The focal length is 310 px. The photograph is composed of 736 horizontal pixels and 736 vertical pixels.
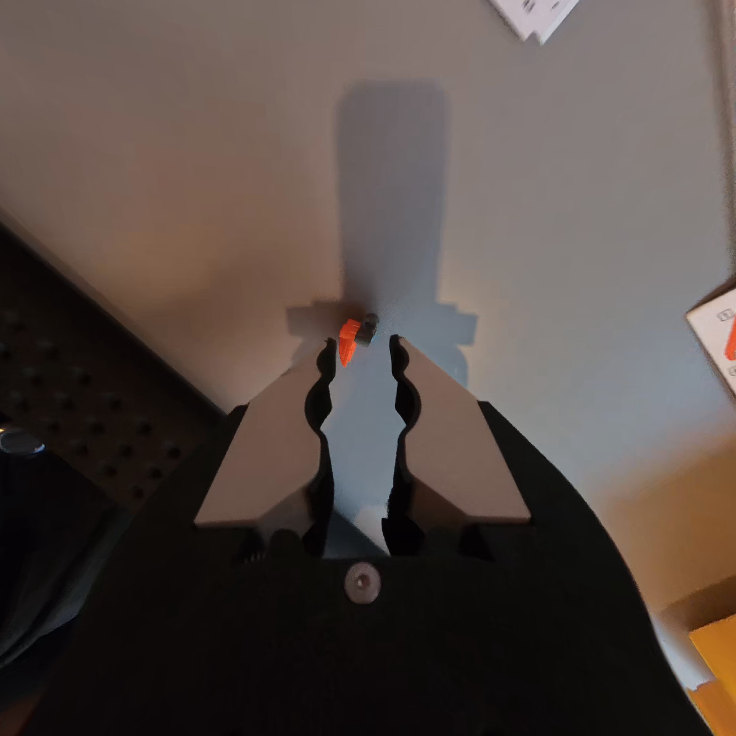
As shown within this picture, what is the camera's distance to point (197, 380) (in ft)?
0.625

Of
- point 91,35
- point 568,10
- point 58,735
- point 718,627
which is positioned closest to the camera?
point 58,735

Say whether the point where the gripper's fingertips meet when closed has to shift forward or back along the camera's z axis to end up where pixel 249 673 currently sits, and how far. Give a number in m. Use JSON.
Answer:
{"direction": "back", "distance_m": 0.112}

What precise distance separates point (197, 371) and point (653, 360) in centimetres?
24.7

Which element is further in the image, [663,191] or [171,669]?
[663,191]

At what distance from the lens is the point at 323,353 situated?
12.1 cm

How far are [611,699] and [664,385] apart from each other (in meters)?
0.168

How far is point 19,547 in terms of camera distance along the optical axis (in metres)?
0.220

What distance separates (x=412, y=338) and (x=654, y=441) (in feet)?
0.458

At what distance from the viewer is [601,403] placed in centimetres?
16.2

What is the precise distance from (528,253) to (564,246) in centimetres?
1.5

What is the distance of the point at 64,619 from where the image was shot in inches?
10.30

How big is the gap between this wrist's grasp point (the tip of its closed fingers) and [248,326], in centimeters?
7.0

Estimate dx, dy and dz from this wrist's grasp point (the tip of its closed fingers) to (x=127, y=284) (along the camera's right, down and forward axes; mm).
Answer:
(-135, -34, 23)

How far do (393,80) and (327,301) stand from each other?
9.7 cm

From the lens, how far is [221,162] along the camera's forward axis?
0.488 ft

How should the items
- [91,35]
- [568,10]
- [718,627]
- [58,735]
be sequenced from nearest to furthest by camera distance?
[58,735] → [568,10] → [91,35] → [718,627]

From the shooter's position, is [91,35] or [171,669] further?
[91,35]

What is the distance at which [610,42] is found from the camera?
11.7 centimetres

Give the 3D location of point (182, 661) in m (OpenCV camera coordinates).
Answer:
(-0.025, 0.040, 0.042)

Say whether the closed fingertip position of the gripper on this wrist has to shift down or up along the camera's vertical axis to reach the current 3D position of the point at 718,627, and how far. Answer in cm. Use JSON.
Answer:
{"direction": "down", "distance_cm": 17.1}

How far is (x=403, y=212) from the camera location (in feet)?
0.478

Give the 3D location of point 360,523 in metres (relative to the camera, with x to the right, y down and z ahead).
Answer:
(-0.005, 0.106, 0.210)

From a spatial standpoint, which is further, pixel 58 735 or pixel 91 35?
pixel 91 35

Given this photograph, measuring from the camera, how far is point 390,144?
0.137 m

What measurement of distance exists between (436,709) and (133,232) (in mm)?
218

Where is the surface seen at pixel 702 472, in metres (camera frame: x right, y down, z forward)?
(0.179, 0.056, 0.166)
